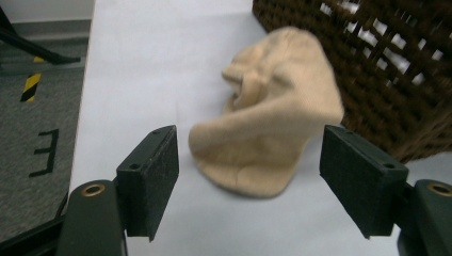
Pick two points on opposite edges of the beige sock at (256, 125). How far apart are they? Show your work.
Physical size ≈ 11.8 cm
Opposite edges: (212, 179), (321, 48)
Size in pixels = √((321 − 212)² + (179 − 48)²) = 170 px
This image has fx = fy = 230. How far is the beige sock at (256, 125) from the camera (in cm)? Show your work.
Depth = focal length × physical size ÷ size in pixels = 230 × 11.8 ÷ 170 = 16.0 cm
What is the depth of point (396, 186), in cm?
6.8
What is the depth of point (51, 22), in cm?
123.8
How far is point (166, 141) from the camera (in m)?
0.087
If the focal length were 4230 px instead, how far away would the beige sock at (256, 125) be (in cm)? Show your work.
Depth = focal length × physical size ÷ size in pixels = 4230 × 11.8 ÷ 170 = 293.6 cm
